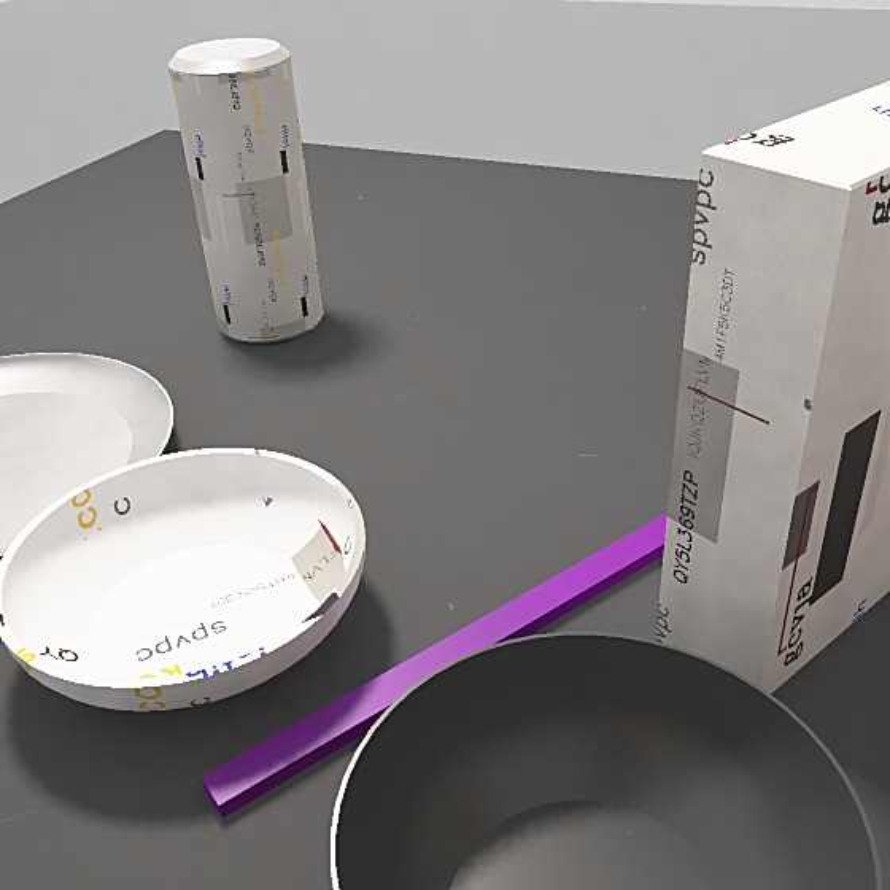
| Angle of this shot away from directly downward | 56 degrees |
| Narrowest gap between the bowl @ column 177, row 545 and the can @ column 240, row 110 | 5.3 in |
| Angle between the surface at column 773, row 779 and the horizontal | 66 degrees |
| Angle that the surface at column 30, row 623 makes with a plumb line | 39 degrees |
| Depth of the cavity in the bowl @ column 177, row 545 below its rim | 1.0 in |
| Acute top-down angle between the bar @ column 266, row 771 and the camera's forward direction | 55 degrees |
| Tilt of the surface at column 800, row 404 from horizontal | 90 degrees |
